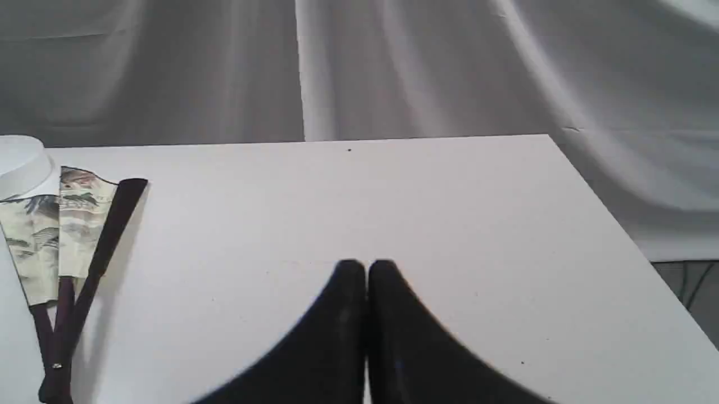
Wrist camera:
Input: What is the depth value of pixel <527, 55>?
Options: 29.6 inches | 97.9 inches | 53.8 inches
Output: 53.8 inches
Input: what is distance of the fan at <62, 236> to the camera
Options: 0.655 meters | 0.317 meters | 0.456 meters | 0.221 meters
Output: 0.456 meters
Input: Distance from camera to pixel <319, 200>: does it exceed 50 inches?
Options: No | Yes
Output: No
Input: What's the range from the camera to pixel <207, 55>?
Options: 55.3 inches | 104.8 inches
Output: 55.3 inches
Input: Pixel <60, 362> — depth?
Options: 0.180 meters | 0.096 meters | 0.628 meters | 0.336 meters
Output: 0.336 meters
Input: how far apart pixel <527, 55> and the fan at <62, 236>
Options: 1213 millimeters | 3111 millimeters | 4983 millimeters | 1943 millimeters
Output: 1213 millimeters
